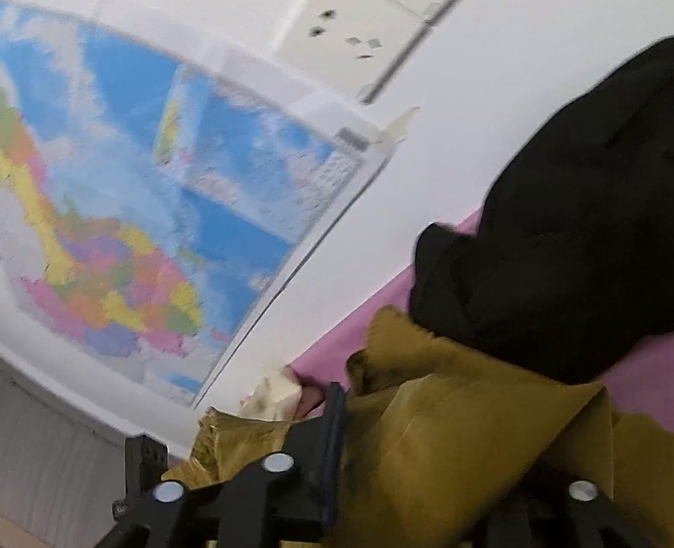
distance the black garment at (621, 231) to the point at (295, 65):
0.290 meters.
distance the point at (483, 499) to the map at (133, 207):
0.491 meters.
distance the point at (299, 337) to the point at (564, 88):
0.492 meters.
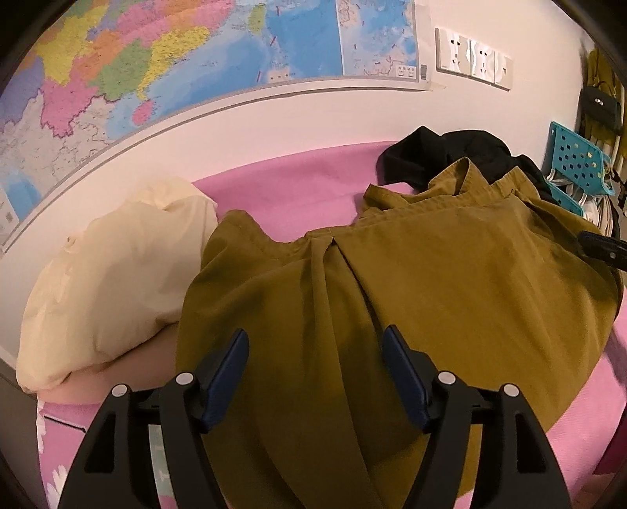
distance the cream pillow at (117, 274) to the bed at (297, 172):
0.255 meters.
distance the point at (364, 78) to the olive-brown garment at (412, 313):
0.324 meters.
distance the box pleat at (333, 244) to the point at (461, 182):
0.198 meters.
